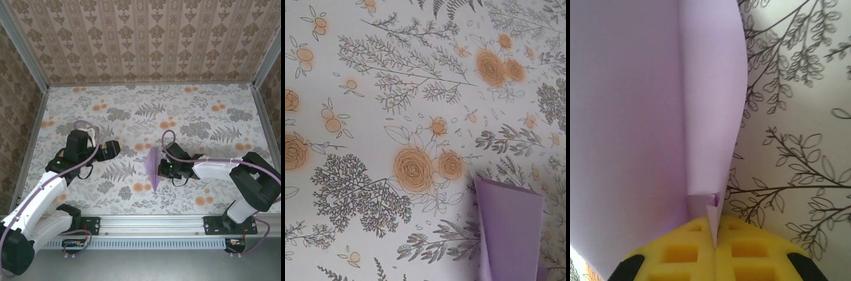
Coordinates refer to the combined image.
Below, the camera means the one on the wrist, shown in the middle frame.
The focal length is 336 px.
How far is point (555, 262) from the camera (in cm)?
35.1
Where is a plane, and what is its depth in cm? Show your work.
Location: (511, 254)
Edges: (480, 280), (536, 280)
Apparent size = 536 - 480 = 56 px
True size ≈ 4.9 cm
Depth = focal length · true size / apparent size = 336 · 4.9 / 56 = 29.4 cm
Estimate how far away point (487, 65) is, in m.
0.377
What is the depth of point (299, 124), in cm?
24.8
